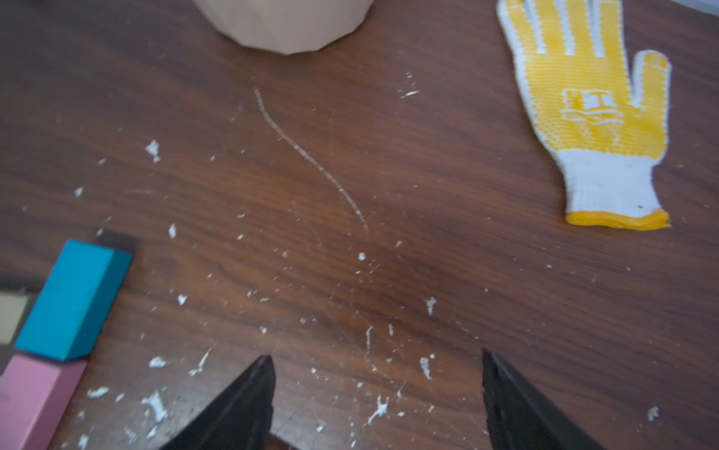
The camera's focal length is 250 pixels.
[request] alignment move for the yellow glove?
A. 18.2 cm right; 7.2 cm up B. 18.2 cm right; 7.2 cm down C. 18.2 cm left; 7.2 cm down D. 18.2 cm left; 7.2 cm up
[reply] A. 18.2 cm right; 7.2 cm up
